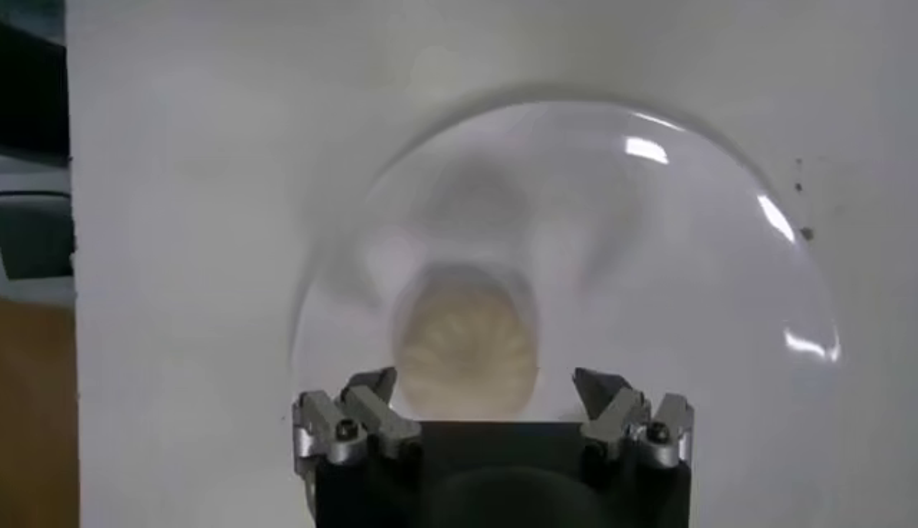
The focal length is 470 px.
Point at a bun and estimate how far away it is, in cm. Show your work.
Position in the image: (466, 346)
Endpoints: (395, 347), (535, 347)
Size in the image = 535 - 395 = 140 px
Physical size ~ 8.0 cm
Depth = focal length * physical size / size in the image = 470 * 8.0 / 140 = 26.9 cm
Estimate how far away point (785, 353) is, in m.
0.267
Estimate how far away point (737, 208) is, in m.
0.261
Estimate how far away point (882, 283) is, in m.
0.290
